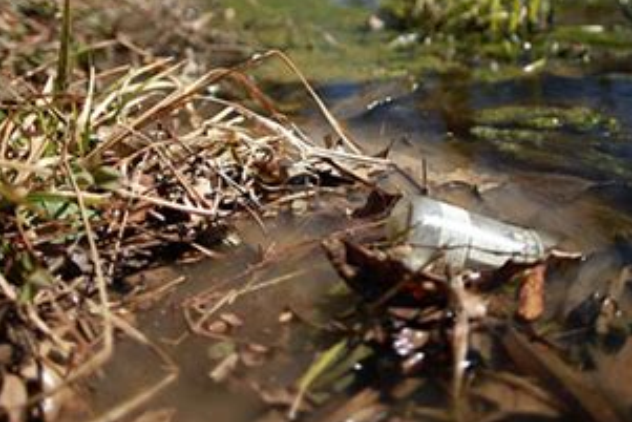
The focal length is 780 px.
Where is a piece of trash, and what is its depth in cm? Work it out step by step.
Location: (462, 238)
Endpoints: (389, 225), (549, 250)
Size in pixels = √((549 − 389)² + (250 − 225)²) = 162 px
Actual size ≈ 13.8 cm
Distance from the camera = focal length × actual size / size in pixels = 780 × 13.8 / 162 = 66.4 cm
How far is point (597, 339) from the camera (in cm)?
59.6
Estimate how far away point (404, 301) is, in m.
0.600
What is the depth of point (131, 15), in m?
1.411
